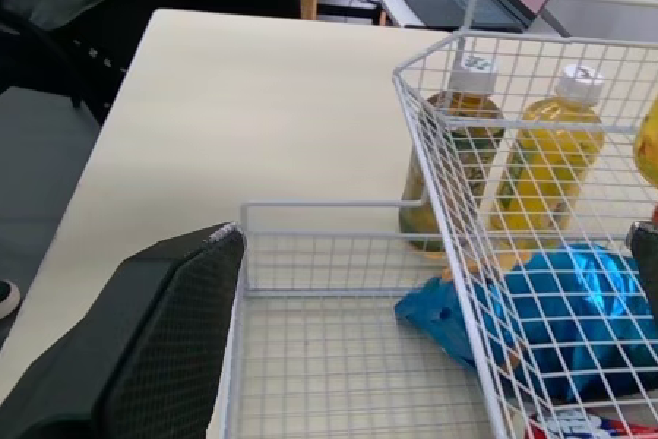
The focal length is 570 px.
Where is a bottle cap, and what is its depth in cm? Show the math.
Pixel: (581, 85)
Edge pixels: (558, 76), (601, 92)
Size in the image = √((601 − 558)² + (92 − 76)²) = 46 px
Actual size ≈ 2.9 cm
Depth = focal length × actual size / size in the image = 570 × 2.9 / 46 = 35.9 cm
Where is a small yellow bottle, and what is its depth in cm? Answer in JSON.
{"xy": [416, 220], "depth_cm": 40.9}
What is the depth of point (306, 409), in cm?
32.6
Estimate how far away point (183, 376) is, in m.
0.07
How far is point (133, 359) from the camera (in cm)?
6.2
